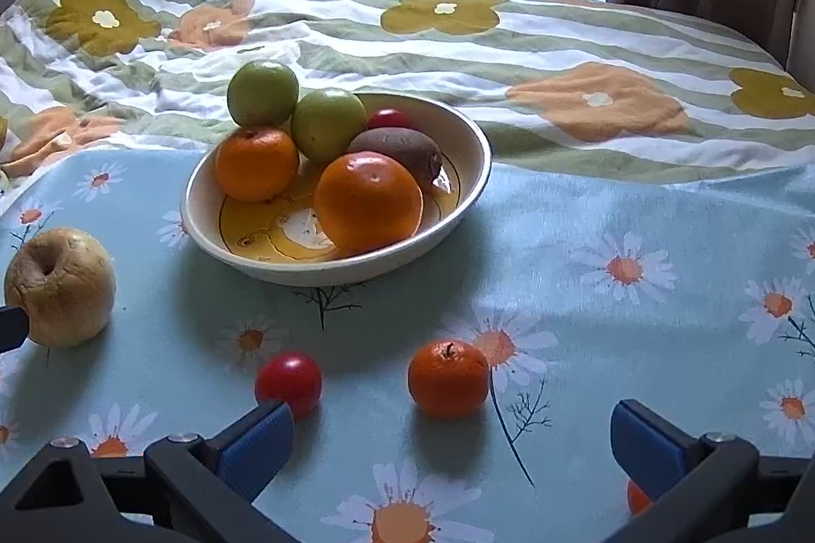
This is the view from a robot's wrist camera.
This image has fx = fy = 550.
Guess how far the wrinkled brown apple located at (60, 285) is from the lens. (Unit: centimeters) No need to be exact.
About 25 cm from the camera.
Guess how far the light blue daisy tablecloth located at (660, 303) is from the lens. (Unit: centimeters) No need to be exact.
About 29 cm from the camera.
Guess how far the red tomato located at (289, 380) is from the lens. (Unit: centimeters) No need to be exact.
About 24 cm from the camera.
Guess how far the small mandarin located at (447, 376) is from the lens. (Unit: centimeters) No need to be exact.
About 24 cm from the camera.
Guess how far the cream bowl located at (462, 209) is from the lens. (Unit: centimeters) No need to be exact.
About 30 cm from the camera.
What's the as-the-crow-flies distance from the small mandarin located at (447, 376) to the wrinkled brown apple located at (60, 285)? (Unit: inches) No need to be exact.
approx 9 in
